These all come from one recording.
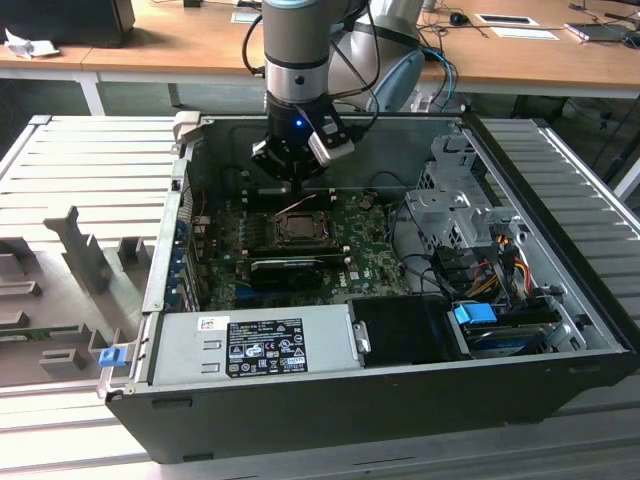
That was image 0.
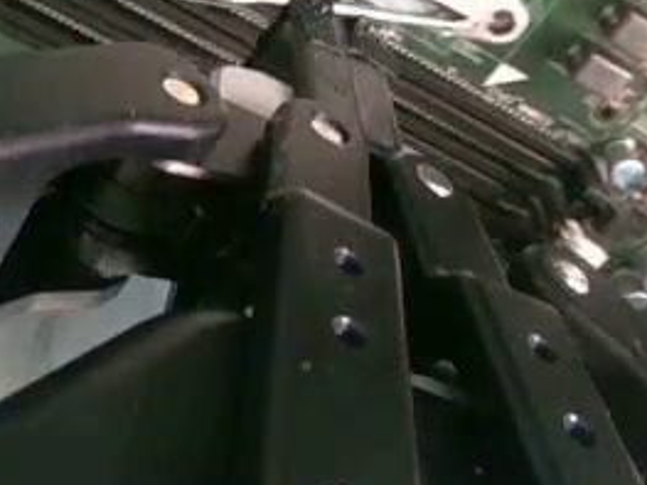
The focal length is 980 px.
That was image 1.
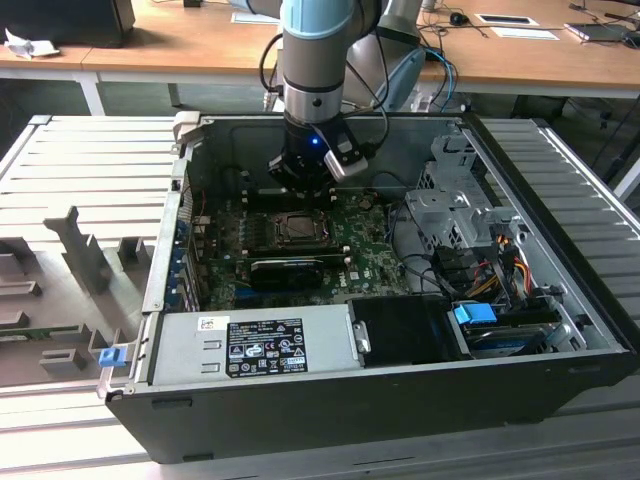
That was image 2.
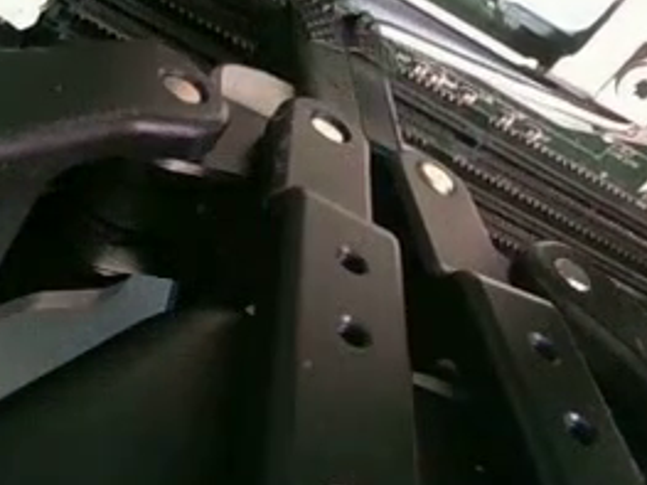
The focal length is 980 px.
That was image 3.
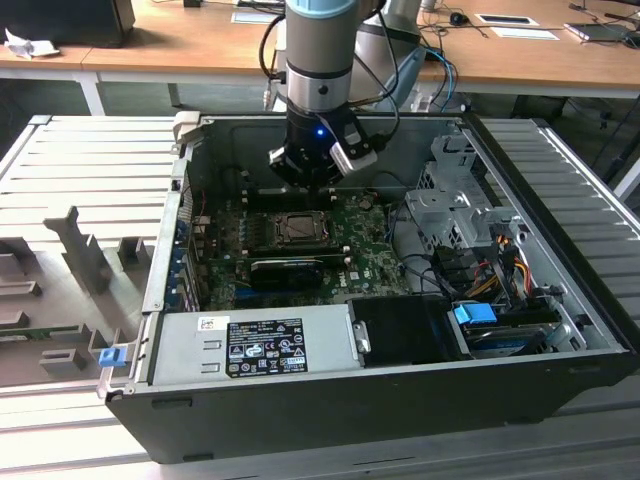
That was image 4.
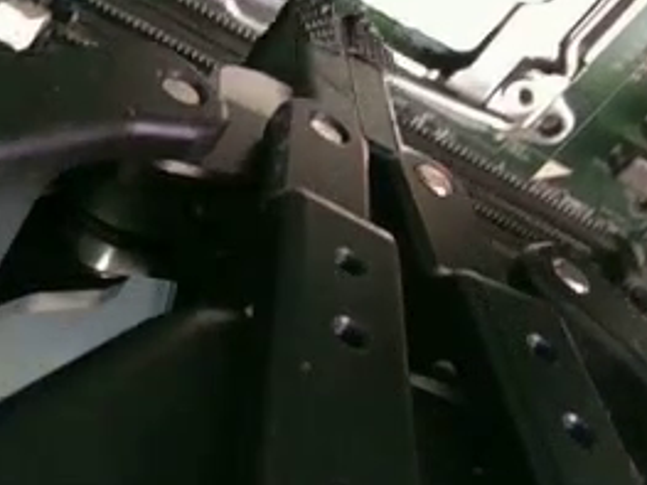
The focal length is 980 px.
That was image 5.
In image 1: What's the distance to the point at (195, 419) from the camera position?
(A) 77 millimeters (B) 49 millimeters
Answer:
A
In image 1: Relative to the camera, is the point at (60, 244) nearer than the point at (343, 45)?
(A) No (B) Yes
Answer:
B
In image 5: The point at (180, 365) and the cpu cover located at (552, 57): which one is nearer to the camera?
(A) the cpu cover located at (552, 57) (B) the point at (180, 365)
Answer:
B
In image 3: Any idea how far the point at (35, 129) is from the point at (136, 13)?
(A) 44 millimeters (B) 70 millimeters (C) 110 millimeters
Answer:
B
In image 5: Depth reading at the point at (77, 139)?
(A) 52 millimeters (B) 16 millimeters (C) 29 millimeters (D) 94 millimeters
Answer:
D
